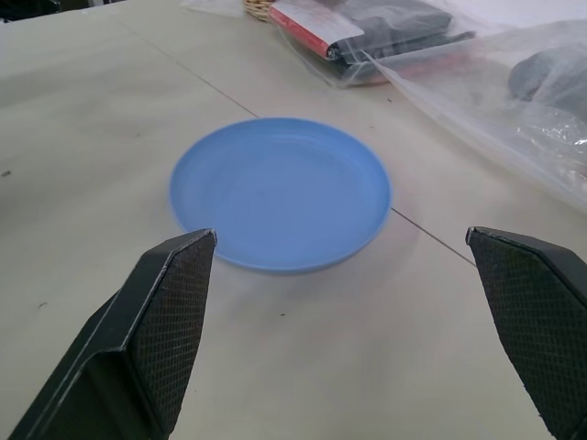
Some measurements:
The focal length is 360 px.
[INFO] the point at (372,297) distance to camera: 264 millimeters
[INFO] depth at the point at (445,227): 321 millimeters
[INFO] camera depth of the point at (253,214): 315 millimeters
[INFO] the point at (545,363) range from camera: 72 millimeters
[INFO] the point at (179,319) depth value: 75 millimeters
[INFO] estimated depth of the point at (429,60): 503 millimeters
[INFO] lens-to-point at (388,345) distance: 237 millimeters
